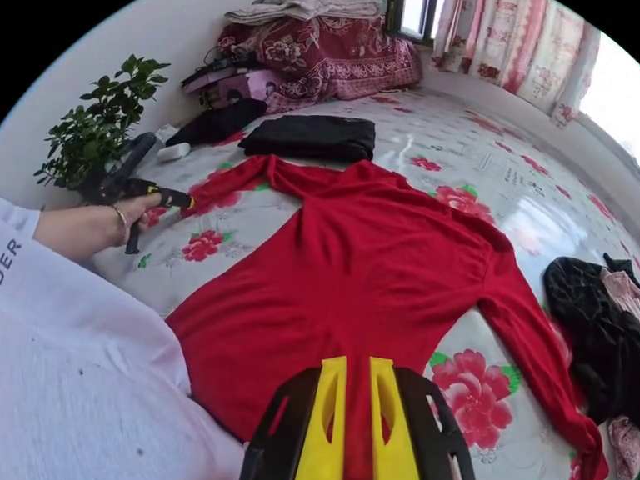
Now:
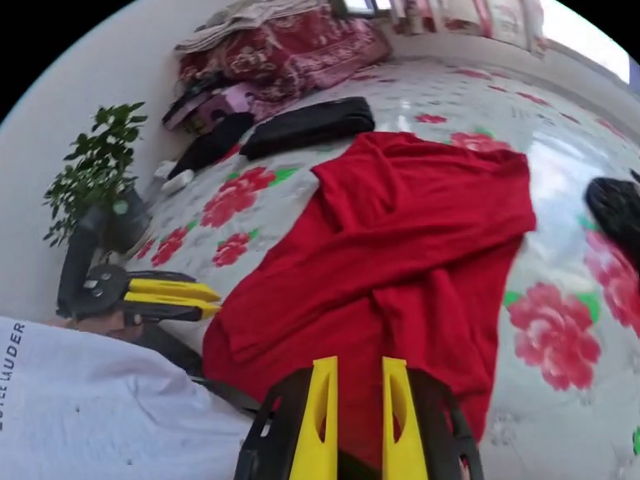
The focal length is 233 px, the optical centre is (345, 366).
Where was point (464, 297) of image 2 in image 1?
[398, 349]
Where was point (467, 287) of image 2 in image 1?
[404, 341]
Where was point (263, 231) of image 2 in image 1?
[237, 236]
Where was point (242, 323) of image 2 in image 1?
[197, 326]
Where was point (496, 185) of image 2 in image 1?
[461, 249]
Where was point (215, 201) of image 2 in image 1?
[201, 186]
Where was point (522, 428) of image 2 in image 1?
hidden
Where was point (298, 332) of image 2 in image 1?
[247, 349]
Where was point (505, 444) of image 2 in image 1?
out of view
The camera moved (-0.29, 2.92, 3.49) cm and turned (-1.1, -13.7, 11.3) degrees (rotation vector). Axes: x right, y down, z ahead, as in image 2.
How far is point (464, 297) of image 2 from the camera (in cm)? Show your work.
Same point in image 1: (398, 349)
Lens distortion: too large to triangulate
Depth by eye ≈ 22.5 cm
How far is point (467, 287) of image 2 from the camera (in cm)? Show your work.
Same point in image 1: (404, 341)
Lens distortion: too large to triangulate
Depth by eye ≈ 22.7 cm
